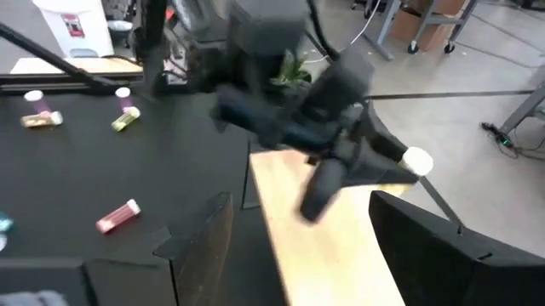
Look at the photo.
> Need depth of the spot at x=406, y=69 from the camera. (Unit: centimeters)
Roughly 297.9 centimeters
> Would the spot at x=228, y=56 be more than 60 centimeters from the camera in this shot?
No
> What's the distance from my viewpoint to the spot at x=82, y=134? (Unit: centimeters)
Roughly 59.6 centimeters
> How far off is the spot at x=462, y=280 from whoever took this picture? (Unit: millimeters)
Roughly 60 millimeters
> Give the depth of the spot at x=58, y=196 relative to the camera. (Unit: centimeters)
Roughly 48.7 centimeters
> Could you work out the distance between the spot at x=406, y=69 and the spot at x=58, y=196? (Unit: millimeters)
Roughly 3252 millimeters
